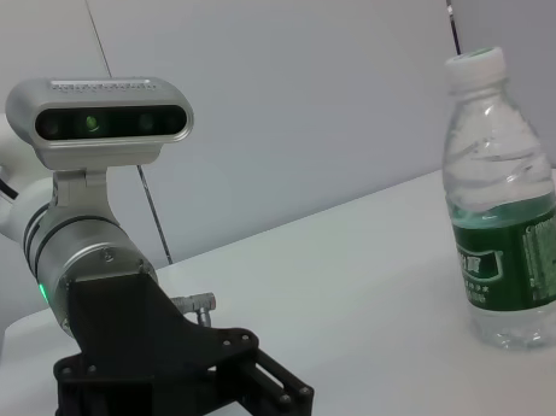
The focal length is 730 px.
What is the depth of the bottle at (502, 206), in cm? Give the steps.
Real size: about 17.7 cm
Endpoints: (474, 52), (529, 348)
Apparent size = sqrt((529 - 474)^2 + (348 - 52)^2) = 301 px
Depth = focal length * real size / apparent size = 730 * 17.7 / 301 = 42.9 cm
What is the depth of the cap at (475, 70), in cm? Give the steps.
Real size: about 2.0 cm
Endpoints: (471, 52), (480, 87)
Apparent size = sqrt((480 - 471)^2 + (87 - 52)^2) = 36 px
Depth = focal length * real size / apparent size = 730 * 2.0 / 36 = 40.6 cm
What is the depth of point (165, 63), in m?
0.806
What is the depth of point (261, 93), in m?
0.836
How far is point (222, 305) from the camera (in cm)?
67.2
